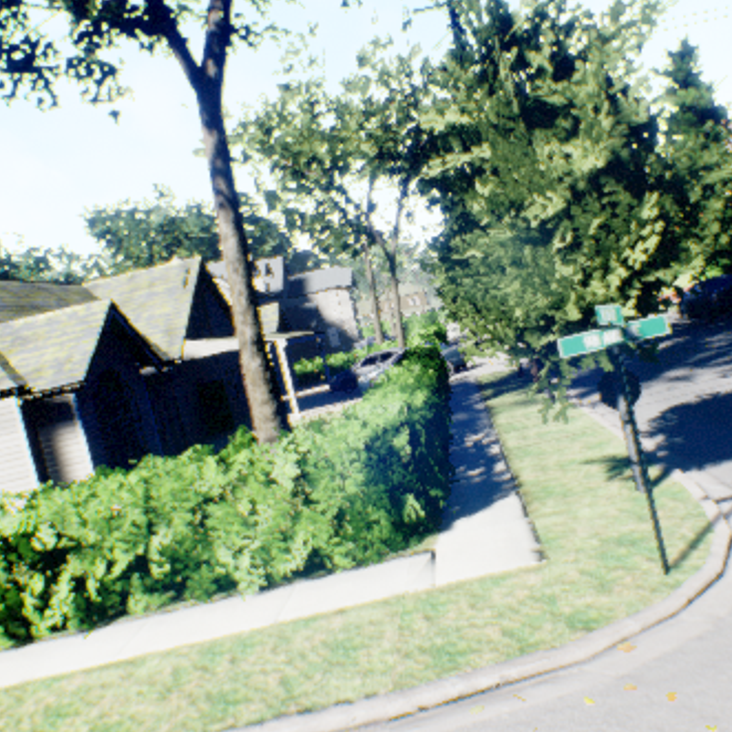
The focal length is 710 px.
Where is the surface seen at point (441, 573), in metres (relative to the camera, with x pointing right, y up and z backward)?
(0.86, -2.24, -7.73)

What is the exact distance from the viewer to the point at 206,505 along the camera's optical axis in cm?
968

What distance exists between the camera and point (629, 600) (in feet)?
19.3

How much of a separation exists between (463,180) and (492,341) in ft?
27.1

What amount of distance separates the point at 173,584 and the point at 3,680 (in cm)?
250

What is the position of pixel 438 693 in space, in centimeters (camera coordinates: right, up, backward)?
(58, -245, -540)

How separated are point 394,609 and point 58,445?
14.8 meters

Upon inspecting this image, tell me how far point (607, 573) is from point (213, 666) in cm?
381

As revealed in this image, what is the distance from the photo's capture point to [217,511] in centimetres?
884

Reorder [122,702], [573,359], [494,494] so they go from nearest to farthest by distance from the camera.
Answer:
[122,702] → [573,359] → [494,494]

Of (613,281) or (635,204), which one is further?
(613,281)

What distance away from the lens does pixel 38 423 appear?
64.2 feet

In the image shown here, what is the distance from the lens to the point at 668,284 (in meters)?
7.38

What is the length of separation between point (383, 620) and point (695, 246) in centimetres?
2842

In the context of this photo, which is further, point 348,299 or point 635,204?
point 348,299

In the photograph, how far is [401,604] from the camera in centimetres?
720

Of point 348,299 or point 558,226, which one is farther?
point 348,299

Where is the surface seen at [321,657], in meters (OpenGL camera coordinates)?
(-0.35, -2.59, -6.53)

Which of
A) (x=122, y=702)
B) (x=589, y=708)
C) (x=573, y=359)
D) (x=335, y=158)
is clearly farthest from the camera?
(x=335, y=158)

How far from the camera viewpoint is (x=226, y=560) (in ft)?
28.9

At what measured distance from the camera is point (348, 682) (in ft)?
19.5

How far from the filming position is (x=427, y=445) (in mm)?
9774

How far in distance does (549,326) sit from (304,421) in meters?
20.1
